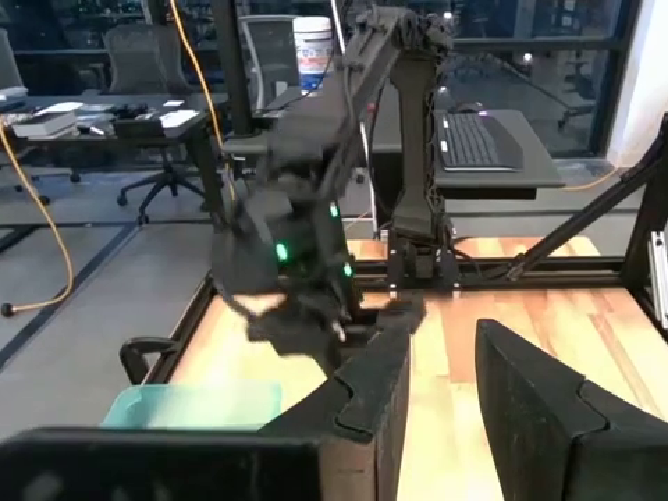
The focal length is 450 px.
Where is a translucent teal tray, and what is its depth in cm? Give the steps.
Pixel: (240, 405)
Edges: (112, 405), (280, 405)
Size in the image = 280 - 112 = 168 px
Physical size ≈ 18.5 cm
Depth = focal length × physical size / size in the image = 450 × 18.5 / 168 = 49.6 cm
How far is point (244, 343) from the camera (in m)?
0.677
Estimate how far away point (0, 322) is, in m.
2.004
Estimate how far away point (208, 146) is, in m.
2.097
